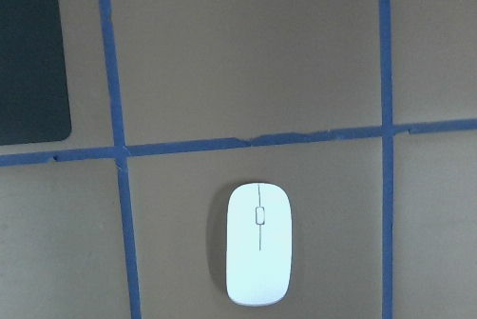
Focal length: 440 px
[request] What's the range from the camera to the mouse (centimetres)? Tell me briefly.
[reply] 38.7 cm, roughly.
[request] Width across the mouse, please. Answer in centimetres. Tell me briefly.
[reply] That'd be about 5.7 cm.
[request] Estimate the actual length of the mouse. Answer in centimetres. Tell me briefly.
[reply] Looks like 11.4 cm.
